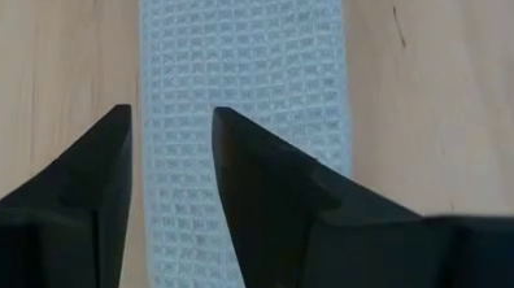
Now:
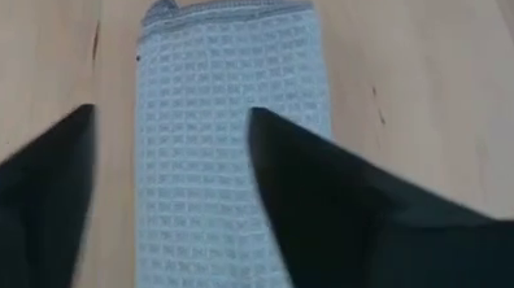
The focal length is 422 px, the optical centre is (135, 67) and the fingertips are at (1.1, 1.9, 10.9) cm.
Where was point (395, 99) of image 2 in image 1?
[417, 17]
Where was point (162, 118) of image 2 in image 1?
[167, 48]
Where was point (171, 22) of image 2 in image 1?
out of view
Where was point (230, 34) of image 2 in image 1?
out of view
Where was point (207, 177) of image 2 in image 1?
[214, 104]
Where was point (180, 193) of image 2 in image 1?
[186, 121]
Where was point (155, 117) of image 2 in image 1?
[159, 47]
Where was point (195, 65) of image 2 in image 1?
out of view
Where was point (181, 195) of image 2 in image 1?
[187, 124]
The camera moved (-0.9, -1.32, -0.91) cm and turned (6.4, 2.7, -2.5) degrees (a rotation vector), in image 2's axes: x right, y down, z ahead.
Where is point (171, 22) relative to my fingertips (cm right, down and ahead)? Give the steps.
Match in image 1: out of view, so can't triangulate
Depth by eye ≈ 24.7 cm
Right of the camera = (x − centre x) × depth / focal length = (171 − 135) × 24.7 / 422 = 2.1 cm
Down from the camera = (y − centre y) × depth / focal length = (22 − 67) × 24.7 / 422 = -2.6 cm
Offset = (right, down, depth) − fingertips = (2.1, -2.6, 24.7) − (1.1, 1.9, 10.9) = (1.0, -4.5, 13.8) cm
If I closed now, would that point be between the fingertips? no
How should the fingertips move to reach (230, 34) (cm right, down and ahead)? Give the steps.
Match in image 1: out of view, so can't triangulate
Depth by eye ≈ 23.1 cm
Right of the camera = (x − centre x) × depth / focal length = (230 − 135) × 23.1 / 422 = 5.2 cm
Down from the camera = (y − centre y) × depth / focal length = (34 − 67) × 23.1 / 422 = -1.8 cm
Offset = (right, down, depth) − fingertips = (5.2, -1.8, 23.1) − (1.1, 1.9, 10.9) = (4.1, -3.7, 12.2) cm
If I closed now, would that point be between the fingertips? no
